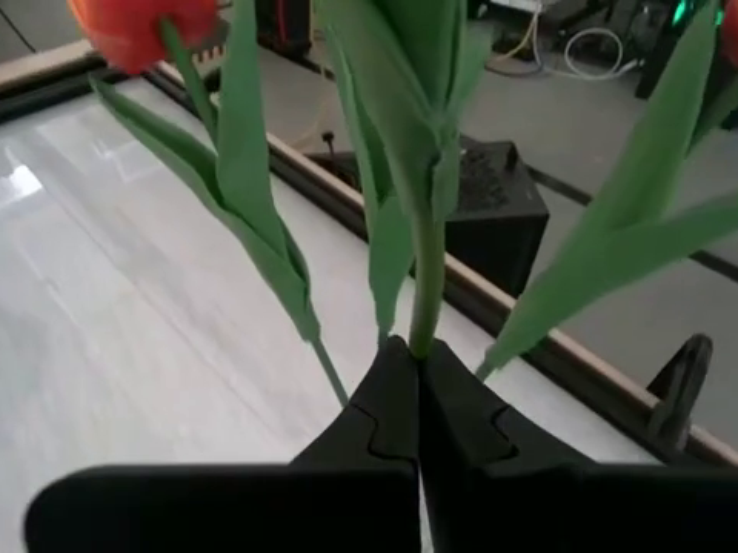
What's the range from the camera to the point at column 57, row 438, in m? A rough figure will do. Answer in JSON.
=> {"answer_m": 0.34}
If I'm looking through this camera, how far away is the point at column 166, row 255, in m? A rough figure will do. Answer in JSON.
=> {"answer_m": 0.46}
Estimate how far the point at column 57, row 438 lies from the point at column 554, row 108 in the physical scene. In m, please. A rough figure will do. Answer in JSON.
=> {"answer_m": 2.36}
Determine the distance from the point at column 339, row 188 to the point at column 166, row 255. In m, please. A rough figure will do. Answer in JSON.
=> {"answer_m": 0.18}
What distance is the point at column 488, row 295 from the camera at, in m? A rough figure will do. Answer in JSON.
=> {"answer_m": 0.41}
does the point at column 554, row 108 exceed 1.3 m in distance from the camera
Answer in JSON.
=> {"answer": true}
